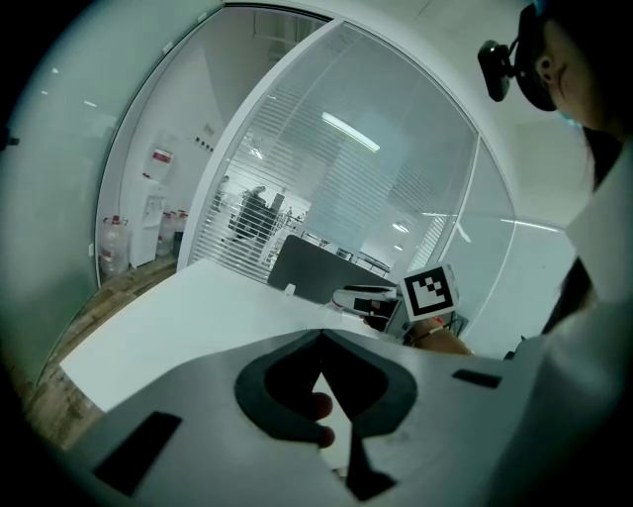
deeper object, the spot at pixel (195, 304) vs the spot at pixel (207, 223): The spot at pixel (207, 223)
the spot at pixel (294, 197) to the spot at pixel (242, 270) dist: 39.4 cm
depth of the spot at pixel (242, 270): 61.9 cm
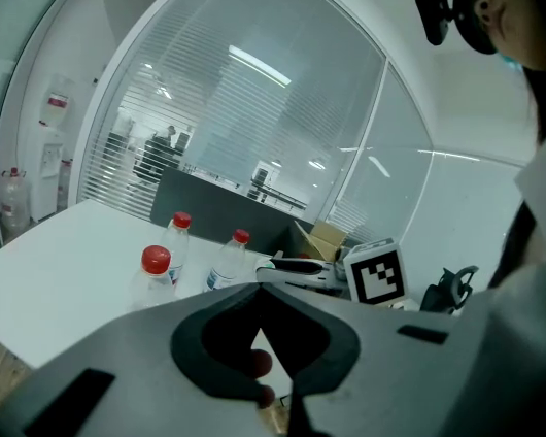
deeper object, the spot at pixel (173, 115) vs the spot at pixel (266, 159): The spot at pixel (266, 159)
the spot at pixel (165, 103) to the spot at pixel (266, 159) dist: 50.6 cm
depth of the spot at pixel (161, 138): 48.7 cm
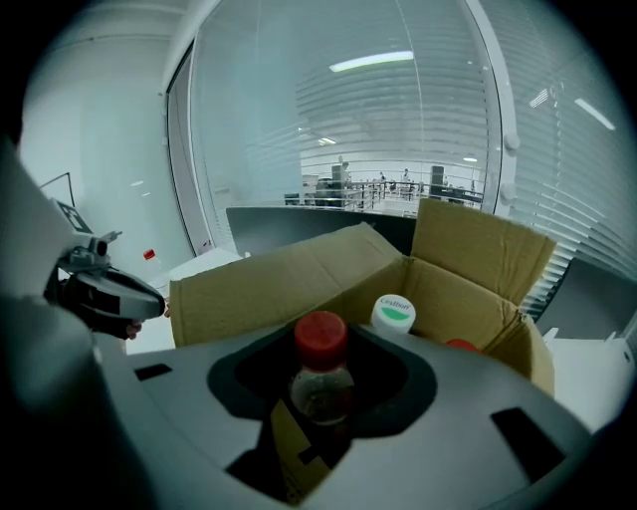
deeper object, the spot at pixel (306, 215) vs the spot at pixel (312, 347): The spot at pixel (306, 215)
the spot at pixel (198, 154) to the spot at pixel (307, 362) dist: 111.5 cm
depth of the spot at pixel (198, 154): 65.6 cm
